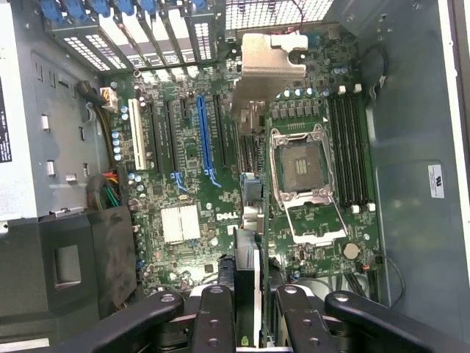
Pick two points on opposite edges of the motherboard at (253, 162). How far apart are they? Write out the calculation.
Physical size ≈ 31.0 cm
Opposite edges: (120, 181), (368, 147)
Apparent size = √((368 − 120)² + (181 − 147)²) = 250 px
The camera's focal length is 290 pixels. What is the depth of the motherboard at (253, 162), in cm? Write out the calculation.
Distance = focal length × physical size ÷ apparent size = 290 × 31.0 ÷ 250 = 36.0 cm
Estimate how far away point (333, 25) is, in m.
0.34
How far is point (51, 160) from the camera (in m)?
0.24
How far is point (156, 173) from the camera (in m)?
0.35
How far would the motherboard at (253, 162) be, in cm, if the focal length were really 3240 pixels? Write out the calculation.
Distance = focal length × physical size ÷ apparent size = 3240 × 31.0 ÷ 250 = 401.8 cm
